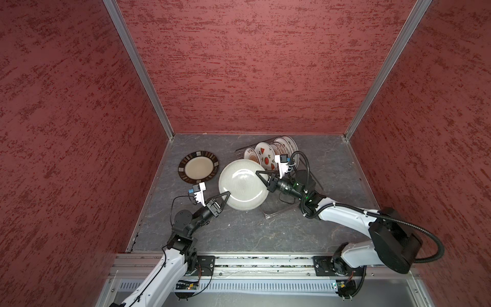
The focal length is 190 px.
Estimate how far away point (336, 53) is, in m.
0.879
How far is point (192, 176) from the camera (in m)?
1.011
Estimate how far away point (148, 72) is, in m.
0.956
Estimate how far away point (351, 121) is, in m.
1.207
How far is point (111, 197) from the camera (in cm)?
74.6
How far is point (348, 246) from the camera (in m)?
0.647
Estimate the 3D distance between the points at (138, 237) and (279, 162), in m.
0.713
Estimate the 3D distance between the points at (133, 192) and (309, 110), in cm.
105.1
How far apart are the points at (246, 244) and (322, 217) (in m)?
0.378
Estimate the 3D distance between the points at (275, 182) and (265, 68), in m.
0.583
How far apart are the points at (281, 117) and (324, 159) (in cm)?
36.5
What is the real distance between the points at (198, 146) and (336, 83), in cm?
88.6
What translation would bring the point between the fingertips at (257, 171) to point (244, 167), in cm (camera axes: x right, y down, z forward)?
-5.2, -1.8, -0.3
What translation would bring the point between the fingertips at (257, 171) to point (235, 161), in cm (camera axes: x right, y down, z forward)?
-8.6, -4.4, -1.5
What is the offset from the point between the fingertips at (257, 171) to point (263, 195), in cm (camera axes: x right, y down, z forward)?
2.4, 9.5, -2.2
